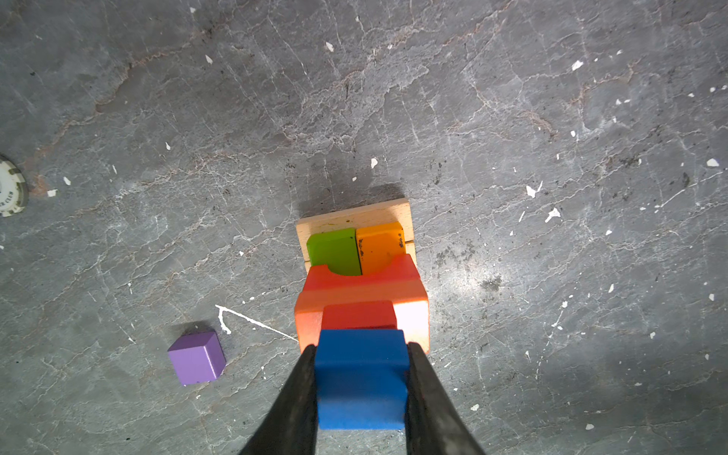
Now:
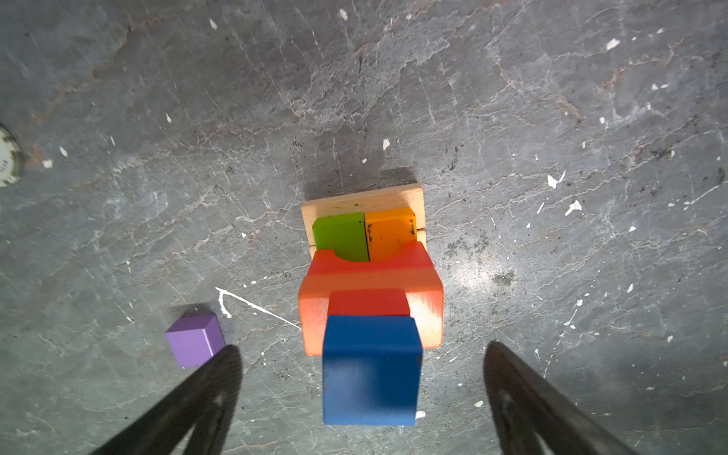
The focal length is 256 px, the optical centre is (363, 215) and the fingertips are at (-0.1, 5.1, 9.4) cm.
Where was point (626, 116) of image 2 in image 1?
[595, 129]
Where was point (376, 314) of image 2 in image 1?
[366, 326]
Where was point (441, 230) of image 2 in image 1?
[430, 241]
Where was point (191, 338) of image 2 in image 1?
[192, 356]
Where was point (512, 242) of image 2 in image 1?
[497, 249]
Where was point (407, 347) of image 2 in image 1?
[395, 358]
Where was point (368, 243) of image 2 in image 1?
[360, 257]
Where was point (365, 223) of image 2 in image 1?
[356, 238]
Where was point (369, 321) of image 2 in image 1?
[359, 334]
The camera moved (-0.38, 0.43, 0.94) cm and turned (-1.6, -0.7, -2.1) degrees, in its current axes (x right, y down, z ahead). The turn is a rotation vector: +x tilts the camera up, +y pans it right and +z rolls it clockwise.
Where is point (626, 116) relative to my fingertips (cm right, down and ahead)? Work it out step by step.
In image 1: (595, 129)
Lens distortion: small
Without the rotation = (595, 129) rotated by (1.6, 0.7, 2.1) degrees = (606, 129)
Shift in x = 606 - 626 = -20 px
Pixels from centre = 606 - 363 = 243 px
Depth = (focal length * move right - pixels from centre * move ahead) / shift = (256 * (-0.38) - 243 * 0.94) / (-20) = (-97.28 - 228.42) / (-20) = -325.7 / (-20) = 16.3 cm
Right of the camera ≈ 16.8 cm
Down from the camera ≈ -5.8 cm
From the fingertips = (right, down, depth) - fingertips = (16.8, -5.8, 16.3) - (-0.1, 5.1, 9.4) = (16.9, -10.9, 6.9) cm
Would closing now pinch that exact spot? no
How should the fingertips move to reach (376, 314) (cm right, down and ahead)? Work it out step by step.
In image 1: (366, 326)
Lens distortion: small
Without the rotation = (366, 326) rotated by (1.6, 0.7, 2.1) degrees = (365, 318)
Shift in x = 365 - 376 = -11 px
Pixels from centre = 365 - 363 = 2 px
Depth = (focal length * move right - pixels from centre * move ahead) / shift = (256 * (-0.38) - 2 * 0.94) / (-11) = (-97.28 - 1.88) / (-11) = -99.16 / (-11) = 9.0 cm
Right of the camera ≈ 0.5 cm
Down from the camera ≈ 3.3 cm
From the fingertips = (right, down, depth) - fingertips = (0.5, 3.3, 9.0) - (-0.1, 5.1, 9.4) = (0.6, -1.8, -0.4) cm
Would closing now pinch that exact spot? no
